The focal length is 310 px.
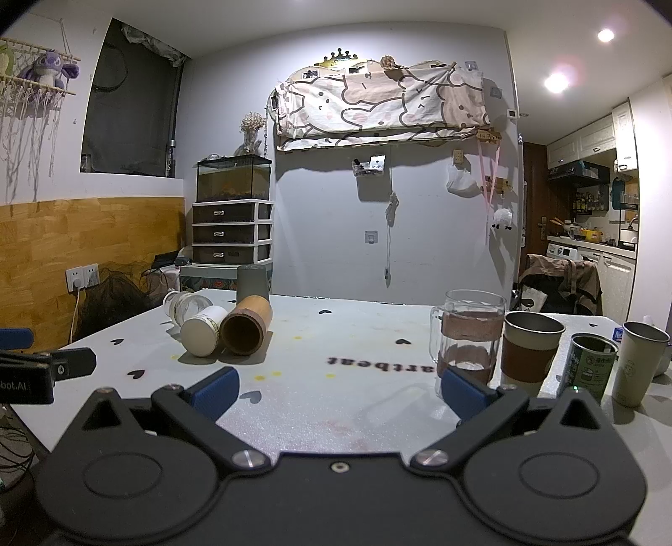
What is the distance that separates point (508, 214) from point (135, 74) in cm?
186.8

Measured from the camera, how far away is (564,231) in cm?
258.4

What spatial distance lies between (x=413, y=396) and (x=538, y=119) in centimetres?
278.8

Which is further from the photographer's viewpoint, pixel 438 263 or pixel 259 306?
pixel 438 263

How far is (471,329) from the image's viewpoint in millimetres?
316

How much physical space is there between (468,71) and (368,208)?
2.579 ft

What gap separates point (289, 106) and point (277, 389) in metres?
1.289

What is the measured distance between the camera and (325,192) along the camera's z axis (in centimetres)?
131.9

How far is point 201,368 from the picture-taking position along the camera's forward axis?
40.9 cm

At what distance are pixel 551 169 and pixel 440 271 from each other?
2.582m

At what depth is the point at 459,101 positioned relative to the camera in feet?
3.477

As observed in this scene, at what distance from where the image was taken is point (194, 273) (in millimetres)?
1207

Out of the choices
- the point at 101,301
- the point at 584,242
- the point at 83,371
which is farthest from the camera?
the point at 584,242

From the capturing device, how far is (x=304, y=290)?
143.7 centimetres

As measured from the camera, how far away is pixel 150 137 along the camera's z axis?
122.6 centimetres

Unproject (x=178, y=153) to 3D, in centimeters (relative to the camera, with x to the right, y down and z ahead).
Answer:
(-90.1, -75.5, 142.2)

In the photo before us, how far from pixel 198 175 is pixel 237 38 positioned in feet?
2.678

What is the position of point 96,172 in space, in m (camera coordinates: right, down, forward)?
(-1.046, -0.505, 0.946)

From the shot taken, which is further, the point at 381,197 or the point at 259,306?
the point at 381,197

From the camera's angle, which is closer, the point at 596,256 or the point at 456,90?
the point at 456,90

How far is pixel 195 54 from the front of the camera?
124.4cm

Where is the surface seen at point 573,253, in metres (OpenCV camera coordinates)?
(2.021, -0.335, 2.179)

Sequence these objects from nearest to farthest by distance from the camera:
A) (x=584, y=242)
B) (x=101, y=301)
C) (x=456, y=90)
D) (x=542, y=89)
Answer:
(x=101, y=301), (x=456, y=90), (x=542, y=89), (x=584, y=242)
